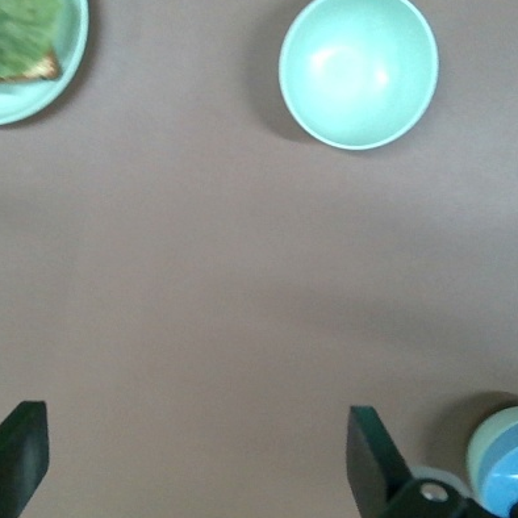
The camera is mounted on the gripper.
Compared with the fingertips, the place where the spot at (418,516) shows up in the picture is lower.
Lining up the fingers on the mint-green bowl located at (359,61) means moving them 13 cm to the right and 20 cm up.
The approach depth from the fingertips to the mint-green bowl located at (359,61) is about 33 cm.
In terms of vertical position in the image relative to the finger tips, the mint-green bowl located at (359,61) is further up.
